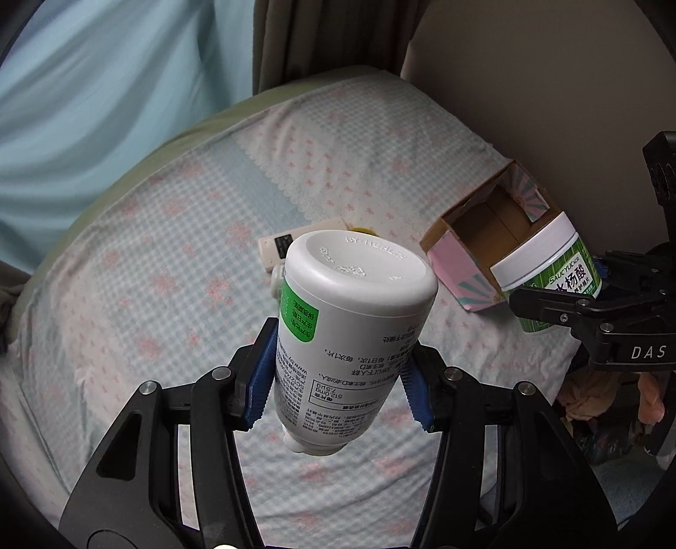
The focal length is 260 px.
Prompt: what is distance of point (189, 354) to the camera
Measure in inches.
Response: 13.5 inches

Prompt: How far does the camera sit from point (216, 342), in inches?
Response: 14.2 inches

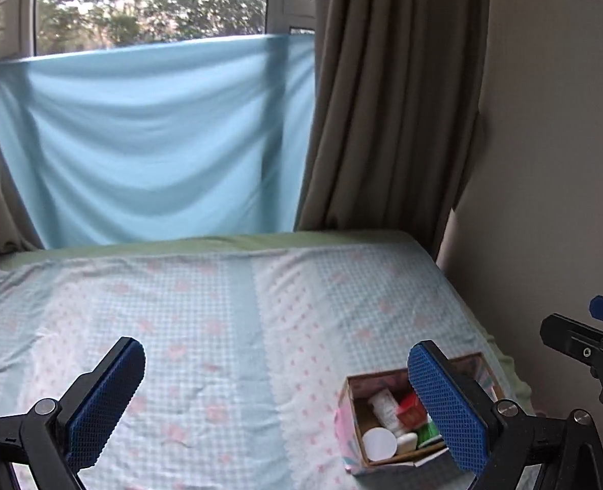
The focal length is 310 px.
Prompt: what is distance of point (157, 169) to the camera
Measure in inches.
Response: 39.6 inches

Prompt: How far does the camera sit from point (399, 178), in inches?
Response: 41.3 inches

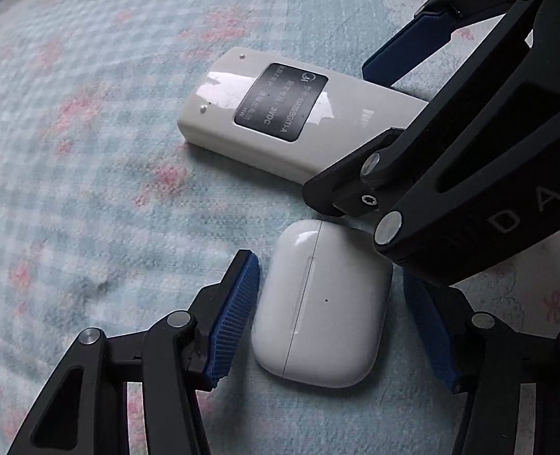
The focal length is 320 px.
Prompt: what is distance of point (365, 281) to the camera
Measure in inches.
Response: 4.1 inches

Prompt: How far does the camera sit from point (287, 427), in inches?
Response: 4.0 inches

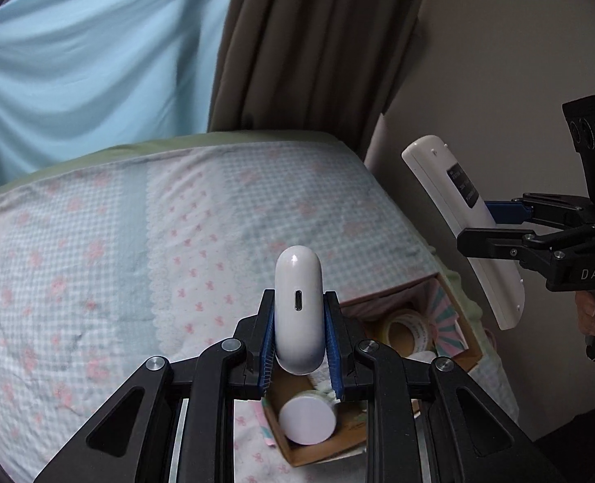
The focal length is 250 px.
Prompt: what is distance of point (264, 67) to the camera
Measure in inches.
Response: 22.4 inches

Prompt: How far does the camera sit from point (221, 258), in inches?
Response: 16.3 inches

